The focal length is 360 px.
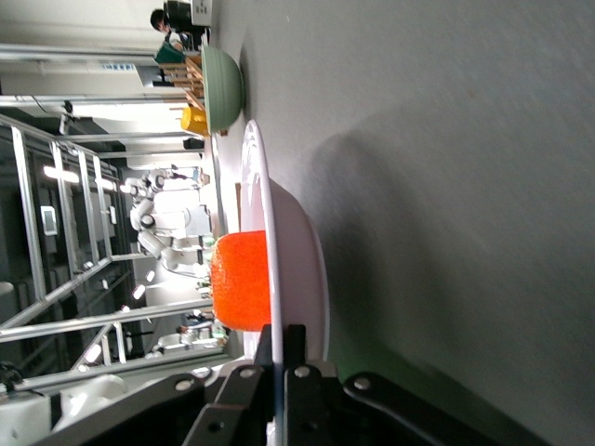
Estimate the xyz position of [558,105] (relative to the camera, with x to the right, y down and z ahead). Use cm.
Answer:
(5.7, -2.6, 7.9)

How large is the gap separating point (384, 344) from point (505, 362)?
0.076 m

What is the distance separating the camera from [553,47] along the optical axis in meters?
0.079

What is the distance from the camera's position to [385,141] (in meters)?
0.154

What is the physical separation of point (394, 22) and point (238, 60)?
498 millimetres

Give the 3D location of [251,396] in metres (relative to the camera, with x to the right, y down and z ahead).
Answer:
(-0.015, 0.052, 0.108)

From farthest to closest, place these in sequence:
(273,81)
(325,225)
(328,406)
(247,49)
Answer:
(247,49) > (273,81) > (325,225) > (328,406)

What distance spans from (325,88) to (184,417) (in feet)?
0.603

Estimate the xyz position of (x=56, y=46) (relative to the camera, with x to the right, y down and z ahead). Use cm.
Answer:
(-85.5, -62.1, 124.7)

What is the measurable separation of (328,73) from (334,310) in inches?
5.84

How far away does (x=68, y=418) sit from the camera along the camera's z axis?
0.658m

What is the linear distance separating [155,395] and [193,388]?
1.1cm

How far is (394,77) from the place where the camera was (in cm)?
14.2

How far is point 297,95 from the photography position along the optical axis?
27.7 centimetres

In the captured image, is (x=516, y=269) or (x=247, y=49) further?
(x=247, y=49)

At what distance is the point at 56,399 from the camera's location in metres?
0.683

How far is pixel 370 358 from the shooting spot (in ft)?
0.618

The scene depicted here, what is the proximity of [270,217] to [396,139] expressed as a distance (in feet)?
0.199

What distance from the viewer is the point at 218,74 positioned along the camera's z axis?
20.58 inches

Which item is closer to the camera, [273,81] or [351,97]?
[351,97]

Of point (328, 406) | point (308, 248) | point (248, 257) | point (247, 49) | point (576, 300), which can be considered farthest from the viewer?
point (247, 49)

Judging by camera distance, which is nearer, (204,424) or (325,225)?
(204,424)

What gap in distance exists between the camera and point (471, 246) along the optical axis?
0.109m
